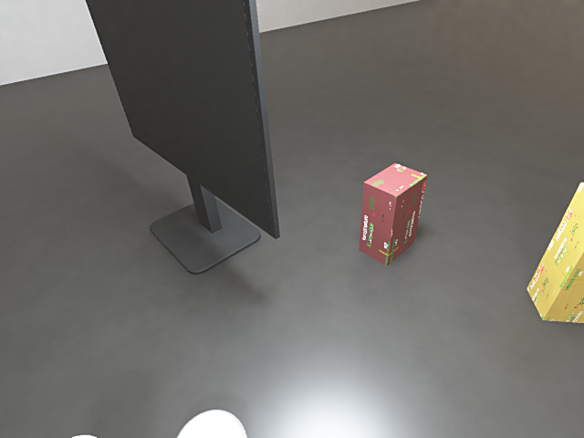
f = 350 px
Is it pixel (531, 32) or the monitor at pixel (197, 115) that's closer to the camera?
The monitor at pixel (197, 115) is nearer the lens.
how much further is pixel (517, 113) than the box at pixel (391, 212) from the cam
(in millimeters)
I'd say 604 millimeters.
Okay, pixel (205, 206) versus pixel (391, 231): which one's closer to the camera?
Pixel (391, 231) is nearer.
